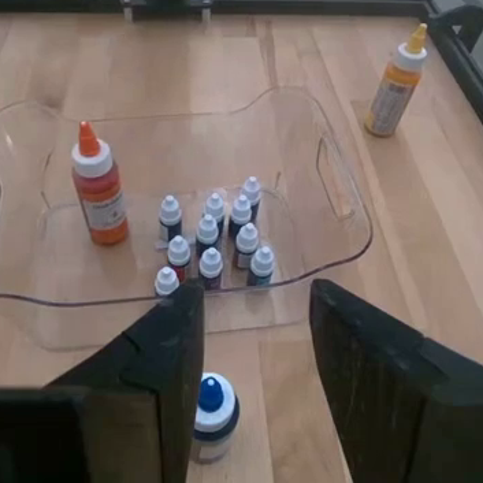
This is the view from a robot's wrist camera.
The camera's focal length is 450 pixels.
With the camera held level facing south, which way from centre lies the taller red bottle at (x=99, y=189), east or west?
East
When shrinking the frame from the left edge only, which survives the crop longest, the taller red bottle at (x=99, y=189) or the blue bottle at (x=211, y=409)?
The blue bottle
